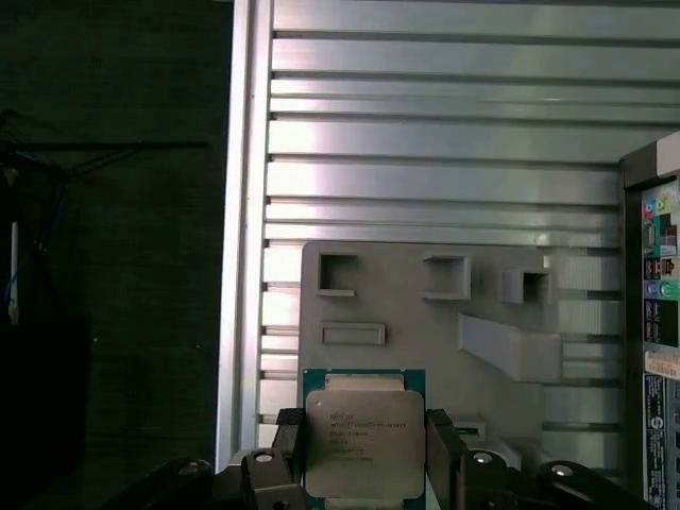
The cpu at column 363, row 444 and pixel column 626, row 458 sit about 337 millimeters from each other.
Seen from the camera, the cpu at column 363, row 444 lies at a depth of 149 millimeters.
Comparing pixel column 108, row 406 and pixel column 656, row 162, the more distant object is pixel column 108, row 406.
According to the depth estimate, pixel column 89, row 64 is 1262 millimeters from the camera.
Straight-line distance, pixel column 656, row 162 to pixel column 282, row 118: 319 millimeters.
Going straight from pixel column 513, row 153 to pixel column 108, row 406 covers 1266 millimeters.
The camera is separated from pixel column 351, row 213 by 389 millimeters.
